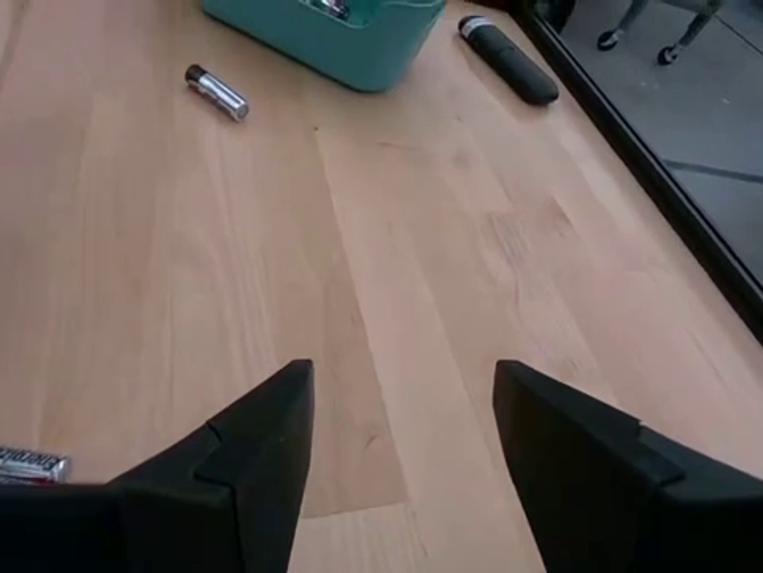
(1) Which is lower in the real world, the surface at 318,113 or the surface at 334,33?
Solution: the surface at 318,113
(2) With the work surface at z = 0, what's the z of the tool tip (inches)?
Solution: approx. 4.7 inches
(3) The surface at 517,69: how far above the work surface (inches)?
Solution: approx. 0.6 inches
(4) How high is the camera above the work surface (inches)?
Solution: approx. 8.2 inches
